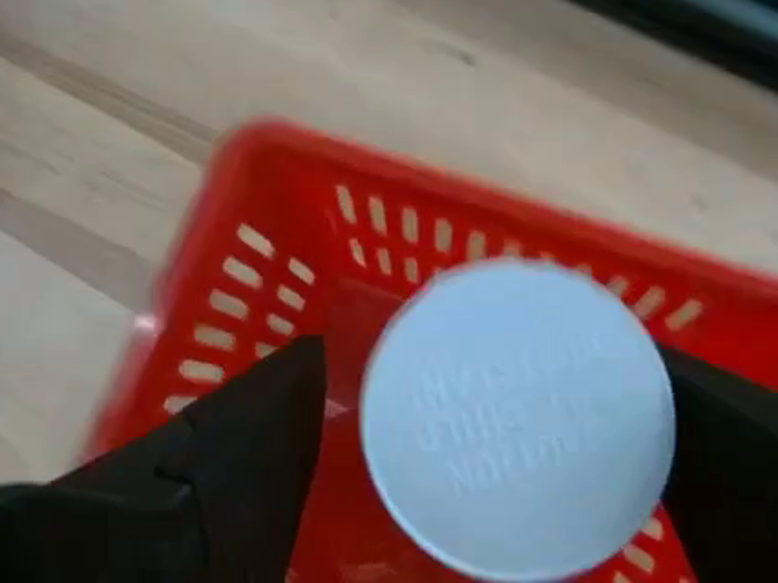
Prompt: How far should the hand move laterally to line up with the white cap?
Response: 2 mm right

Prompt: Camera-to-white cap range?
[A] 147 mm
[B] 82 mm
Response: [B] 82 mm

